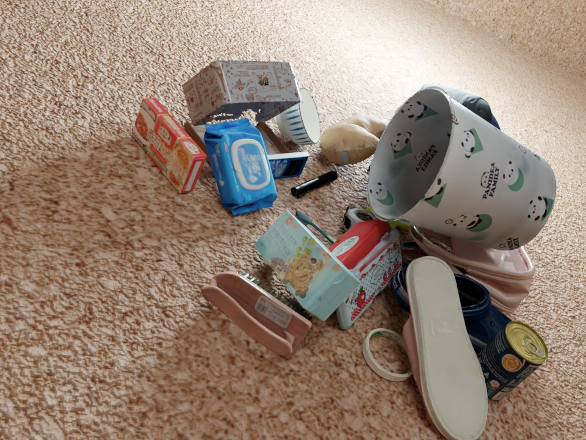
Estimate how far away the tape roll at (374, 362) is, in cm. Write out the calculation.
Edges: (386, 328), (386, 379)
Actual size parallel to the image plane ≈ 7.5 cm
Size in pixels = 379 - 328 = 51 px
Focal length ≈ 560 px
Depth = focal length · actual size / size in pixels = 560 · 7.5 / 51 = 82.4 cm
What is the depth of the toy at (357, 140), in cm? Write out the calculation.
Edges: (320, 146), (387, 124)
Actual size parallel to the image plane ≈ 15.2 cm
Size in pixels = √((387 - 320)² + (146 - 124)²) = 71 px
Depth = focal length · actual size / size in pixels = 560 · 15.2 / 71 = 119.9 cm
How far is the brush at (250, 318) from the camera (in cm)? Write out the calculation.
Edges: (209, 280), (301, 341)
Actual size parallel to the image plane ≈ 14.4 cm
Size in pixels = √((301 - 209)² + (341 - 280)²) = 110 px
Depth = focal length · actual size / size in pixels = 560 · 14.4 / 110 = 73.3 cm
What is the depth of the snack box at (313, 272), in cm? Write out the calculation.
Edges: (267, 229), (341, 303)
Actual size parallel to the image plane ≈ 14.8 cm
Size in pixels = √((341 - 267)² + (303 - 229)²) = 105 px
Depth = focal length · actual size / size in pixels = 560 · 14.8 / 105 = 78.9 cm
